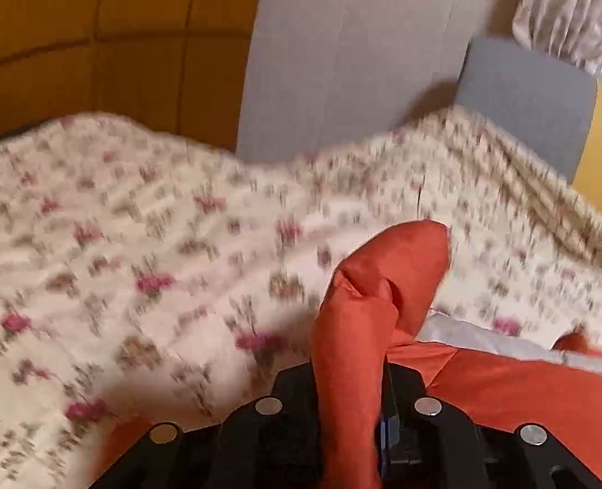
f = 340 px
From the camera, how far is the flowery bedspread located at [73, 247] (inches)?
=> 10.0 in
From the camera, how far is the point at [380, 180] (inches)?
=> 19.9 in
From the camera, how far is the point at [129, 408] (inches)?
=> 6.0 in
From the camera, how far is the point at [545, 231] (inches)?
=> 28.1 in
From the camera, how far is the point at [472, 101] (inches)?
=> 30.2 in
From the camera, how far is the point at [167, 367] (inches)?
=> 7.1 in
